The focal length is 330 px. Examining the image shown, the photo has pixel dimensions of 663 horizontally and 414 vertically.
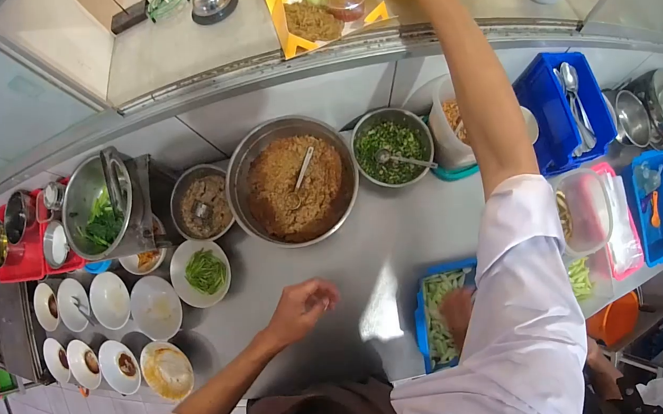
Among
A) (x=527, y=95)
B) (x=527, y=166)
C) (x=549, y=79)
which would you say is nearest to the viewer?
(x=527, y=166)

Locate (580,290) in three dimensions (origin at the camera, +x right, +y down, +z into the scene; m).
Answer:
(0.577, 0.196, 0.574)

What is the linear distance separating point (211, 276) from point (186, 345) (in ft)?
0.67

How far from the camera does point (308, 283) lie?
506 millimetres

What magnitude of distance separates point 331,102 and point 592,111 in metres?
0.61

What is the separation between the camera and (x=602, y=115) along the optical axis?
0.50 metres

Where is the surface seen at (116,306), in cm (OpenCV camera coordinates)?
(-60.7, 28.8, 74.7)

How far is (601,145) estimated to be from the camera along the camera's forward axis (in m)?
0.52

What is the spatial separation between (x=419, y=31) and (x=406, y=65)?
228 mm

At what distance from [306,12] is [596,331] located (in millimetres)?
1735

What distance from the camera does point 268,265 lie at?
0.77 m

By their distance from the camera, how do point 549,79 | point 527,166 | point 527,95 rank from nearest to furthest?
point 527,166 → point 549,79 → point 527,95

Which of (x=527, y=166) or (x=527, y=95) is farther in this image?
(x=527, y=95)

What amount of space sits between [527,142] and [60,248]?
930mm

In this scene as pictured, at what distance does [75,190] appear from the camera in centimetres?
55.6

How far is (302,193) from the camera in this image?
726 mm

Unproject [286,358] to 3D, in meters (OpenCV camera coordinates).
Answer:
(-0.107, 0.372, 0.733)

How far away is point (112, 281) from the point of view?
0.71 m

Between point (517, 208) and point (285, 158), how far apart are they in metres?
0.55

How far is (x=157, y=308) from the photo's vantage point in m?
0.70

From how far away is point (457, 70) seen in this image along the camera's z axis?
1.089ft
